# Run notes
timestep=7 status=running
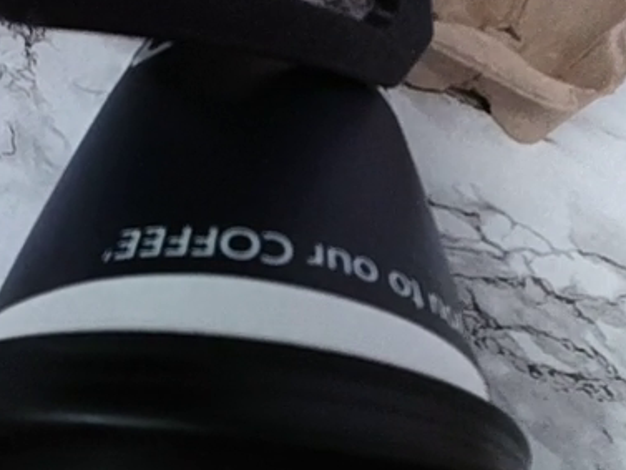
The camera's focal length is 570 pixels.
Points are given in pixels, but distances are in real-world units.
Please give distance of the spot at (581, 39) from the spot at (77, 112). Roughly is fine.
around 20 cm
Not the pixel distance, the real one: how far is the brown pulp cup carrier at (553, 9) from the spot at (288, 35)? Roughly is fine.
around 18 cm
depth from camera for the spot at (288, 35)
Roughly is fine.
around 8 cm
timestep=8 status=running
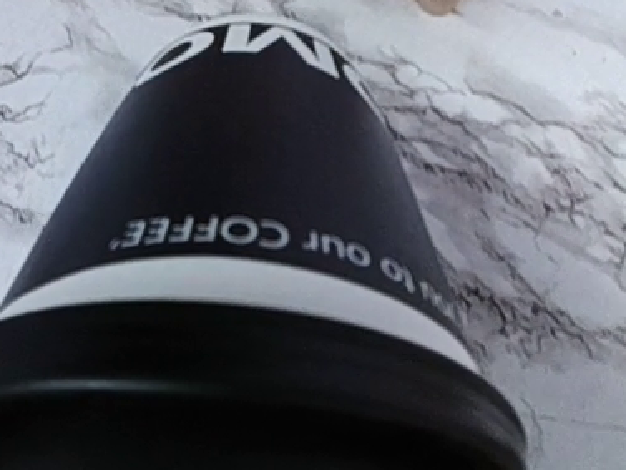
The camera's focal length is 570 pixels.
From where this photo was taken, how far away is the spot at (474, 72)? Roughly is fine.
around 25 cm
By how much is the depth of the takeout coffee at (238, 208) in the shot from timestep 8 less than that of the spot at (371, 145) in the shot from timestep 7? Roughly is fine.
2 cm
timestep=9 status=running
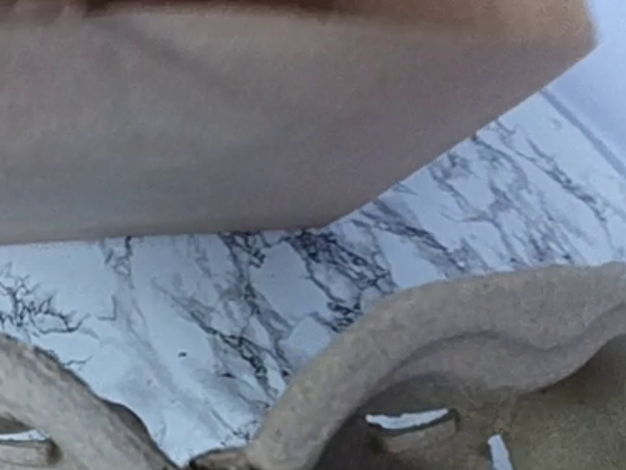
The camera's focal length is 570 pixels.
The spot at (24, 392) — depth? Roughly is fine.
around 6 cm
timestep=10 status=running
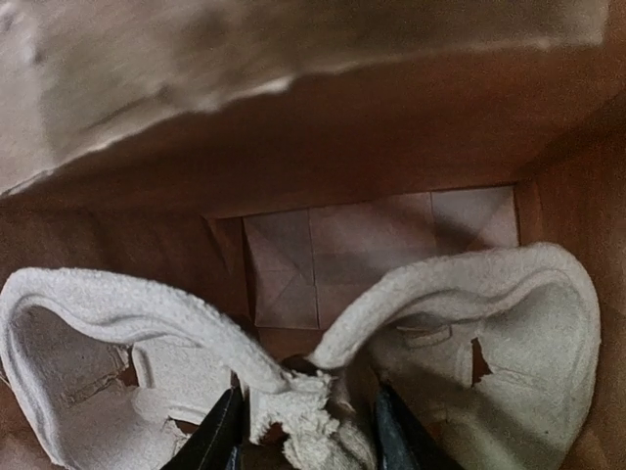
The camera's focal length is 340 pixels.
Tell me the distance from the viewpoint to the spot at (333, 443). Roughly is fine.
around 6 cm
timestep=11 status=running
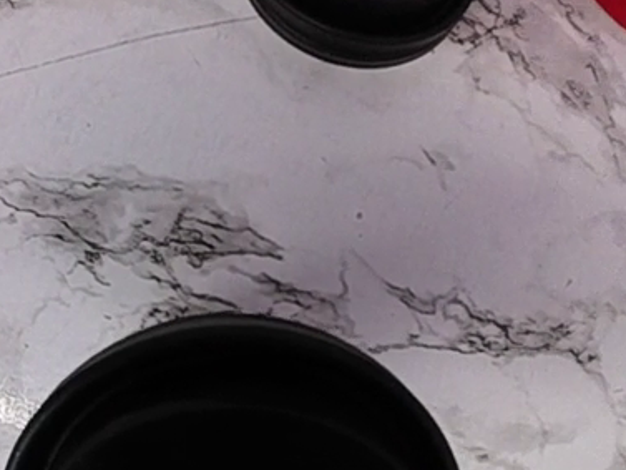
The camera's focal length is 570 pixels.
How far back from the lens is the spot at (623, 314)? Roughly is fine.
around 22 cm
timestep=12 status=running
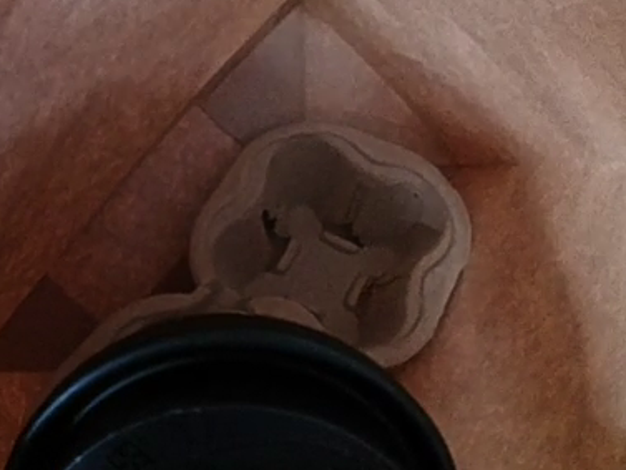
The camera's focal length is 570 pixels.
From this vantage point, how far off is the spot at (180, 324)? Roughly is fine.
around 9 cm
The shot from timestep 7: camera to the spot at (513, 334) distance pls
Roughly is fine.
around 16 cm
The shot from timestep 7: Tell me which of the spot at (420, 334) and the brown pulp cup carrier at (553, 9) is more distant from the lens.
the brown pulp cup carrier at (553, 9)
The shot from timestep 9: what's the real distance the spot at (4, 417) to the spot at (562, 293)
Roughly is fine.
around 8 cm
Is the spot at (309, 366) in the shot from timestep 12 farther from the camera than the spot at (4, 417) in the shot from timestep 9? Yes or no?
yes
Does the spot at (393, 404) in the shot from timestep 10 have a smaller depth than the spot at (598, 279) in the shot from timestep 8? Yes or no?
yes
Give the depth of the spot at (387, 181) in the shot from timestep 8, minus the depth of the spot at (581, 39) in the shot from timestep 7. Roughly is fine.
-12 cm
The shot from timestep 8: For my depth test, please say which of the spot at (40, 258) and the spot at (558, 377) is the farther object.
the spot at (558, 377)
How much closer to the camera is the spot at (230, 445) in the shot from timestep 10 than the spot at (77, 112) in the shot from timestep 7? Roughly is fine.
12 cm
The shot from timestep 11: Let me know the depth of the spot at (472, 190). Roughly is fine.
around 21 cm
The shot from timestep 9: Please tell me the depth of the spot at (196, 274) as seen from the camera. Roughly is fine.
around 38 cm
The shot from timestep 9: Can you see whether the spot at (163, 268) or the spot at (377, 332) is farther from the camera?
the spot at (163, 268)
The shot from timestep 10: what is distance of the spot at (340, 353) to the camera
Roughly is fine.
around 7 cm
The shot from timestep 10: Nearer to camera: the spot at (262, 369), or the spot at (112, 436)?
the spot at (262, 369)
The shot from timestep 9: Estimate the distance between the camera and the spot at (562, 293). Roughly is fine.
around 8 cm
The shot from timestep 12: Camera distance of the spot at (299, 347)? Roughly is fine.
around 9 cm
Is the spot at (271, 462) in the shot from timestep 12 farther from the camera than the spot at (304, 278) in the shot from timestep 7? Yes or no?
yes
